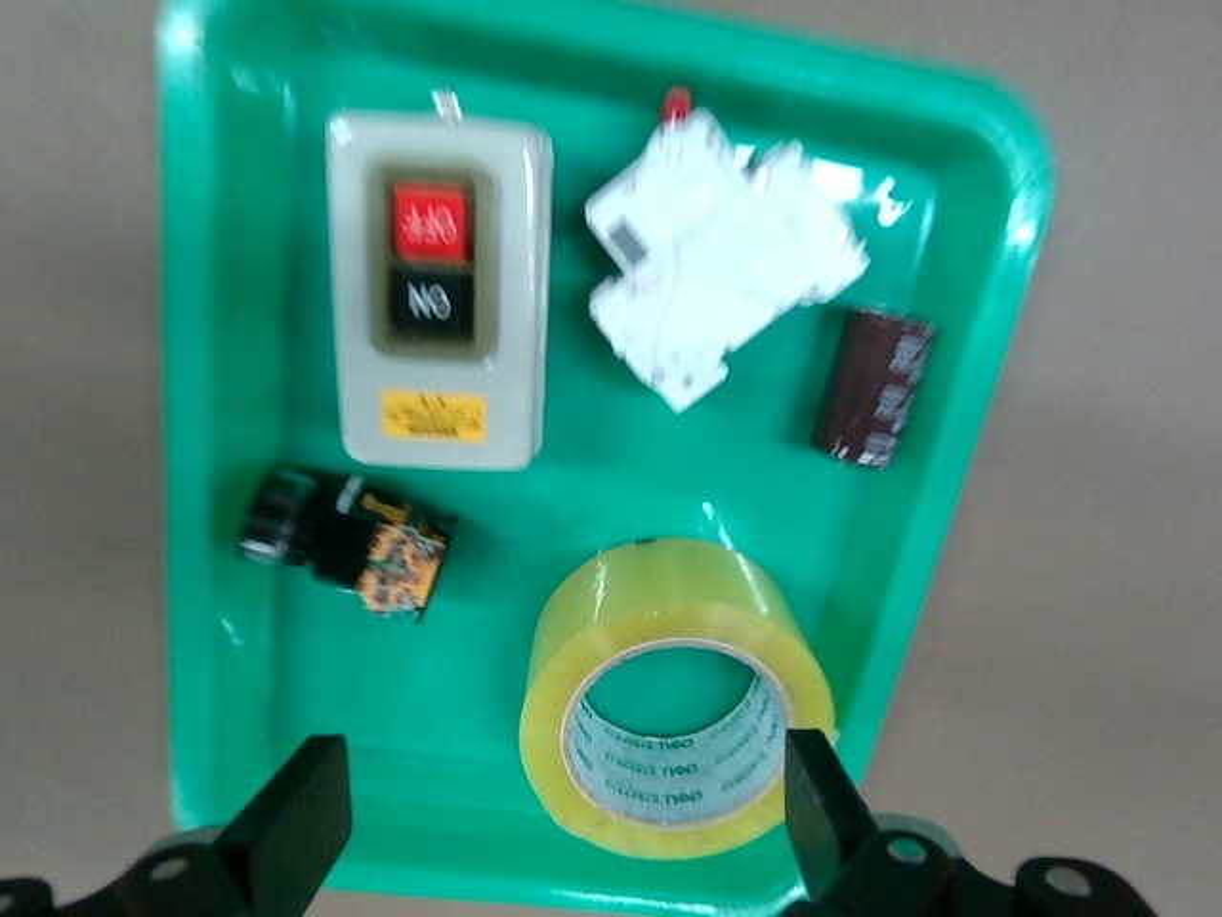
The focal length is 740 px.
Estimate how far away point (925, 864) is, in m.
0.100
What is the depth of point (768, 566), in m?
0.293
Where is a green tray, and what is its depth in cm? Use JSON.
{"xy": [277, 660], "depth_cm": 29.4}
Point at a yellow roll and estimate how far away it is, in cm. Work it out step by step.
Pixel: (680, 797)
Edge pixels: (655, 858), (707, 543)
Size in the image = sqrt((707 - 655)^2 + (858 - 543)^2) = 319 px
True size: about 12.0 cm
Depth = focal length * true size / size in the image = 740 * 12.0 / 319 = 27.8 cm
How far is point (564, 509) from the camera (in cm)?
28.1
